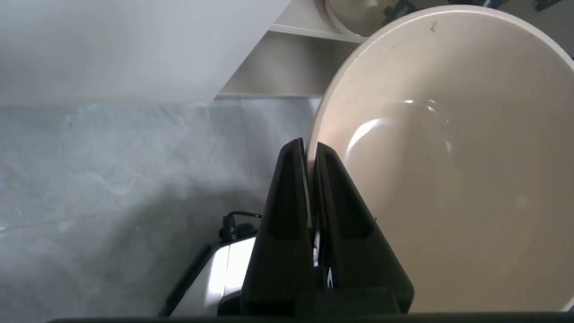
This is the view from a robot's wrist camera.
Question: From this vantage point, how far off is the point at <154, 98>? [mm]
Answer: Approx. 587 mm.

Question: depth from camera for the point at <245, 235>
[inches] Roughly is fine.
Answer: Approx. 23 in.

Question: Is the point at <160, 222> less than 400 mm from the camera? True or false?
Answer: False.

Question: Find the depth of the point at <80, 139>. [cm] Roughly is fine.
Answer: Approx. 63 cm.

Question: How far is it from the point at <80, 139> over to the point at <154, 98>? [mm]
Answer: Approx. 203 mm.

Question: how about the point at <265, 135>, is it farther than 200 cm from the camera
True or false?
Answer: False.

